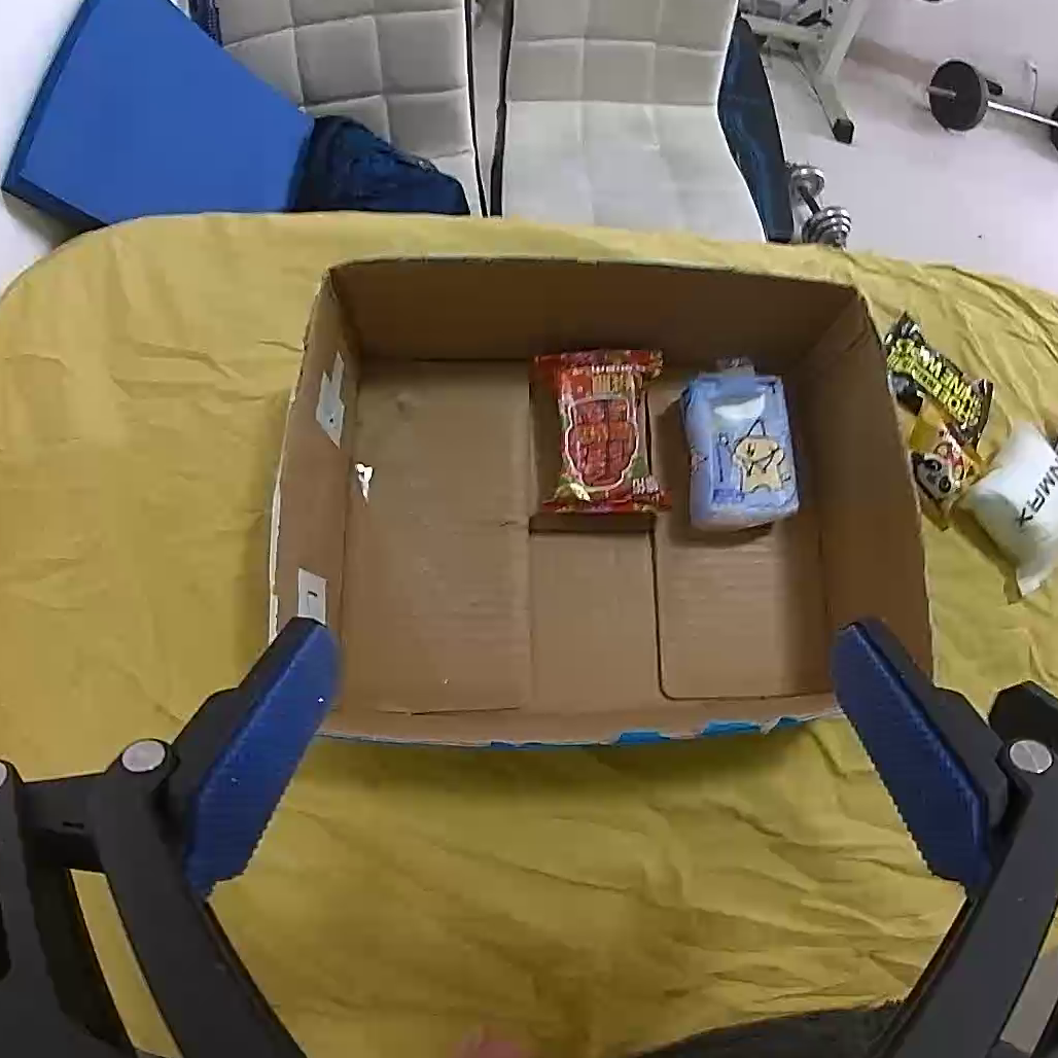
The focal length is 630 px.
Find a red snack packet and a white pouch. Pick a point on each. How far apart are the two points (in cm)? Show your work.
Red snack packet: pixel (597, 384), depth ≈ 44.9 cm
White pouch: pixel (1031, 504), depth ≈ 46.9 cm
Offset in the image plane ≈ 41.0 cm
Depth offset = 46.9 - 44.9 = 2.0 cm
Total distance = √(offset in the image plane² + depth offset²) = √(41.0² + 2.0²) = 41.0 cm
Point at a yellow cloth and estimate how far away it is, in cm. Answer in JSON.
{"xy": [591, 904], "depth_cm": 37.7}
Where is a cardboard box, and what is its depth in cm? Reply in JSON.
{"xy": [443, 471], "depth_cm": 45.4}
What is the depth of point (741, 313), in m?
0.43
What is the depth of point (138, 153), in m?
0.53
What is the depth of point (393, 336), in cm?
44.4
